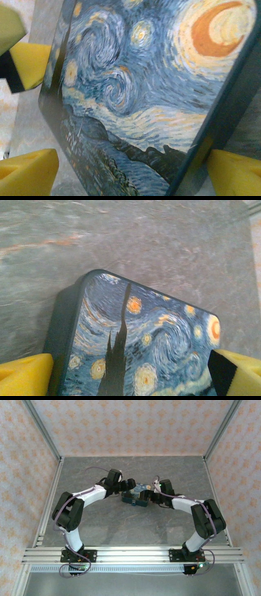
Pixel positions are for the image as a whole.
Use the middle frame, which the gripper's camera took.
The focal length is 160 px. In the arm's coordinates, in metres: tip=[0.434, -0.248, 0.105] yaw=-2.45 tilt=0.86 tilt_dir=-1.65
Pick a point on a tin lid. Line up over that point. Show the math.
Tin lid: at (139, 342)
Spot straight below the gripper: (117, 353)
Offset right in the picture ≈ 0.019 m
Offset up in the picture ≈ 0.005 m
Picture right, in the arm's axes = (cos(yaw), sin(yaw)) = (cos(-2.45), sin(-2.45)) = (-0.770, -0.638)
Picture up, in the arm's axes = (-sin(yaw), cos(yaw)) = (0.638, -0.770)
Move = offset right × picture right + offset up × picture up = 0.019 × (-0.770, -0.638) + 0.005 × (0.638, -0.770) = (-0.011, -0.016) m
New position = tip + move = (0.434, -0.248) + (-0.011, -0.016) = (0.423, -0.264) m
Length of the move = √((-0.011)² + (-0.016)²) = 0.019 m
Already lined up (within 0.02 m)? 0.019 < 0.02, so yes
